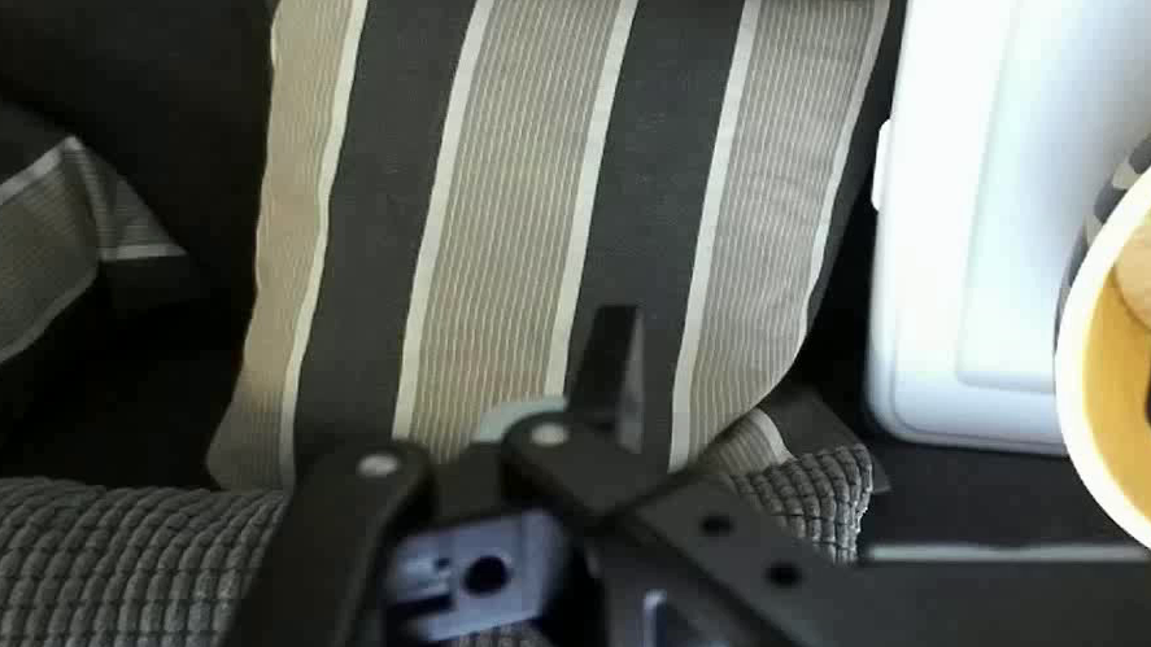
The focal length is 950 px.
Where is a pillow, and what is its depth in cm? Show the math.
Pixel: (572, 127)
Opposite edges: (261, 198), (841, 225)
Apparent size = √((841 − 261)² + (225 − 198)²) = 581 px
Real size ≈ 37.4 cm
Distance from the camera = focal length × real size / apparent size = 950 × 37.4 / 581 = 61.2 cm
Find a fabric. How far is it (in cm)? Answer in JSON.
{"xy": [60, 584], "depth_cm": 42.8}
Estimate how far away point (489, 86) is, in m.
0.59
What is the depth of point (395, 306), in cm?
57.4
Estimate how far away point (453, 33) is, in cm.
60.6
